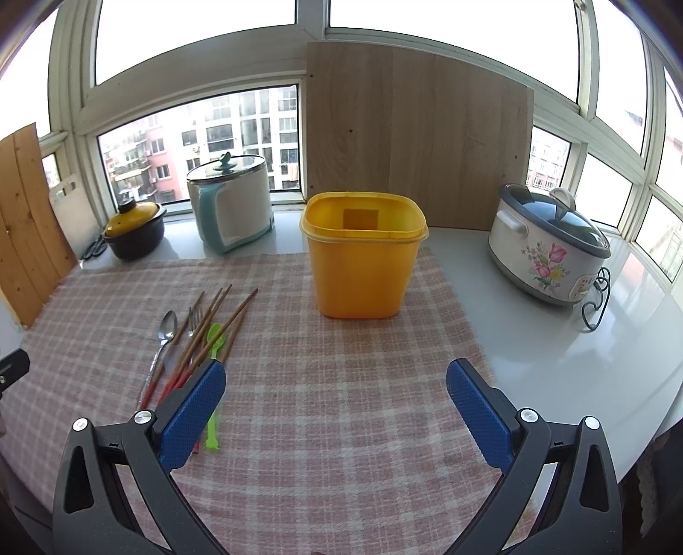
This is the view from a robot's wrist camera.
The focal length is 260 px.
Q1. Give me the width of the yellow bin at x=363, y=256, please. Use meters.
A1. A gripper closing on the yellow bin at x=363, y=256 needs an opening of about 0.12 meters.

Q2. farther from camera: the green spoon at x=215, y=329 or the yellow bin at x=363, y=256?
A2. In terms of distance to the camera, between the green spoon at x=215, y=329 and the yellow bin at x=363, y=256 the larger belongs to the green spoon.

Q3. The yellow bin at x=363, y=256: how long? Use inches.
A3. The true length of the yellow bin at x=363, y=256, not its pixel size, is 7 inches.

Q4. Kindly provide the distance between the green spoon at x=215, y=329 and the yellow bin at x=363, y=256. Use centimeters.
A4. The straight-line distance between the green spoon at x=215, y=329 and the yellow bin at x=363, y=256 is 22 centimeters.

